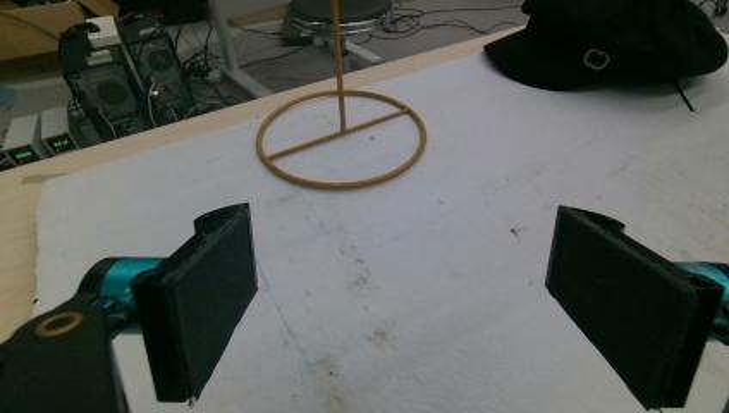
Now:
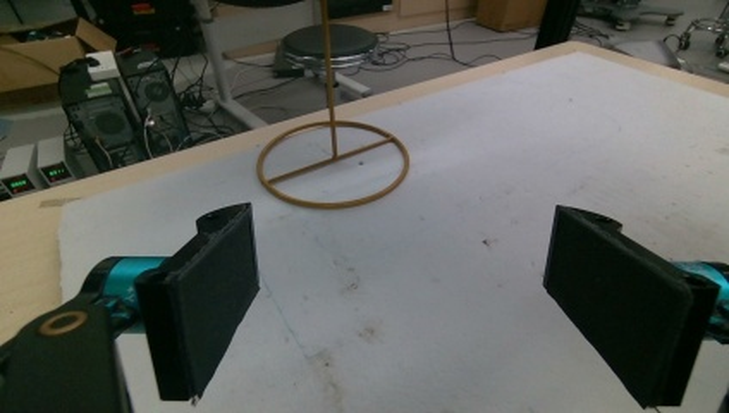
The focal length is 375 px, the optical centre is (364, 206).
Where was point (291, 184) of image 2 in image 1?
[294, 161]
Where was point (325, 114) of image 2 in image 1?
[333, 83]
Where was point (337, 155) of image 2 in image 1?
[346, 129]
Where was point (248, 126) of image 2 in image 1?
[254, 96]
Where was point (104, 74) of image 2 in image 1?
[104, 41]
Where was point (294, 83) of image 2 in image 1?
[302, 52]
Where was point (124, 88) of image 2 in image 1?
[127, 56]
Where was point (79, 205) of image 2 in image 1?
[61, 182]
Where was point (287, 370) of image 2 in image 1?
[286, 379]
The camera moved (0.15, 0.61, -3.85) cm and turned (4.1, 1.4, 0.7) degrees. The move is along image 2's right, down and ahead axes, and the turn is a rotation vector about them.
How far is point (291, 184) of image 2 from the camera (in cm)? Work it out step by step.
Match in image 1: (294, 161)
Lens distortion: small
With the camera's turn undone = (294, 161) rotated by (-4.1, -1.4, -0.7) degrees = (285, 189)
Disparity in x = 285 − 291 = -6 px, too small to triangulate
Depth ≈ 37.2 cm
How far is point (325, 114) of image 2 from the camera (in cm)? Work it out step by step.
Match in image 1: (333, 83)
Lens distortion: small
With the camera's turn undone = (333, 83) rotated by (-4.1, -1.4, -0.7) degrees = (323, 112)
Disparity in x = 323 − 325 = -2 px, too small to triangulate
Depth ≈ 49.0 cm
